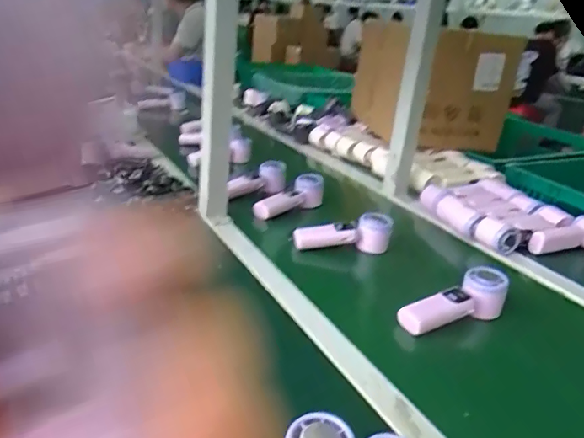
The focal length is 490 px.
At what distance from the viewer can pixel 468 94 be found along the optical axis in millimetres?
1288

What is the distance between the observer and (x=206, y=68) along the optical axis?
78.2 centimetres

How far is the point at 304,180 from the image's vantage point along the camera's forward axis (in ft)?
3.364

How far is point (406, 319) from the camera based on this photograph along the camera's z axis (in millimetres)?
644

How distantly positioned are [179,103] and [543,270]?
4.458ft

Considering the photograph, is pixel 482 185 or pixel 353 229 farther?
pixel 482 185

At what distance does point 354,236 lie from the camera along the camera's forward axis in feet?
2.788

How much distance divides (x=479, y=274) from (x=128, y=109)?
39.10 inches

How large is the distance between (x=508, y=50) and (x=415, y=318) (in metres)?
0.918

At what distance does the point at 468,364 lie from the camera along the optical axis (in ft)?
2.447

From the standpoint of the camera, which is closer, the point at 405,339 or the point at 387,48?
the point at 405,339

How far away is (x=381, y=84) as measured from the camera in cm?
148.9

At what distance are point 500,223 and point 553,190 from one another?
0.403 m

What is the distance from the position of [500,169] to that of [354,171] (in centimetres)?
36.8

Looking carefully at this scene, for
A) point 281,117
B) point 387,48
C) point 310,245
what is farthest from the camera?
point 281,117

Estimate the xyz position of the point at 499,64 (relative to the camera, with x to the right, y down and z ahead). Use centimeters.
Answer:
(53.0, -39.6, 128.1)

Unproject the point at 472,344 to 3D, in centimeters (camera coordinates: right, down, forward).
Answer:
(27.2, 18.9, 75.1)

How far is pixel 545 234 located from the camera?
0.906 metres

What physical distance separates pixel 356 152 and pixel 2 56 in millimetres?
902

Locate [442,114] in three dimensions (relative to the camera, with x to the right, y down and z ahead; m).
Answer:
(0.388, -0.270, 1.283)

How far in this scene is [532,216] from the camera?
3.242 ft

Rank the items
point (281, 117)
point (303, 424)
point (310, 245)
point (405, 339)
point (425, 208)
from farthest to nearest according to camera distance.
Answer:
point (281, 117), point (425, 208), point (310, 245), point (405, 339), point (303, 424)

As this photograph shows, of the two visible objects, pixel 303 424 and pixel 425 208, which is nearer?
pixel 303 424
